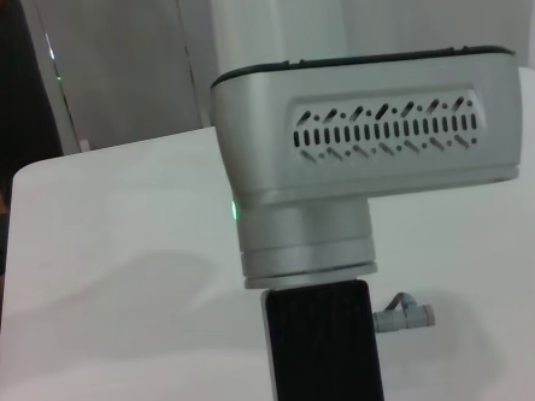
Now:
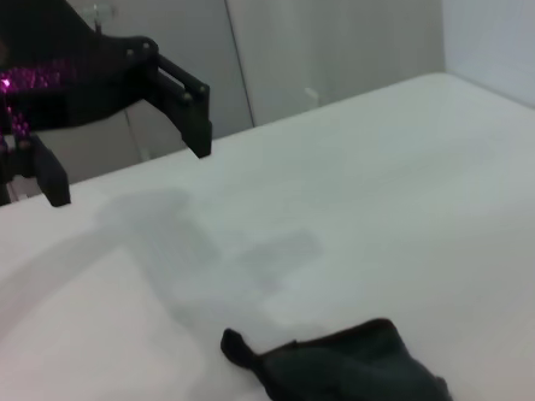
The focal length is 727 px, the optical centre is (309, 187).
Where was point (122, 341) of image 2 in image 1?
[191, 295]
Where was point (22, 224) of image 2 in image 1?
[100, 172]
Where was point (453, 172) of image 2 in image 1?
[525, 171]
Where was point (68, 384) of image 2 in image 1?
[139, 329]
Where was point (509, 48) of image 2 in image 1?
out of view
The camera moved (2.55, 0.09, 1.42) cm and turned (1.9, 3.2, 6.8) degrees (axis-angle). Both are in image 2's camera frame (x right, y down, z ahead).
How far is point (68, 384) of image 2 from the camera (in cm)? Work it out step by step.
Same point in image 1: (139, 329)
Lens distortion: small
With the camera's turn undone = (139, 329) rotated by (-1.9, -3.2, -6.8) degrees = (114, 378)
Disparity in x = 114 - 68 = 46 px
Pixels from centre = 114 - 309 = -195 px
Depth = (focal length * move right - pixels from centre * move ahead) / disparity = (727 * 2.55 - (-195) * 1.42) / 46 = (1853.85 - (-276.9)) / 46 = 2130.75 / 46 = 46.3 cm
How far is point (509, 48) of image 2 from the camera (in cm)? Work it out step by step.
Same point in image 1: out of view, so can't triangulate
Depth ≈ 73.9 cm
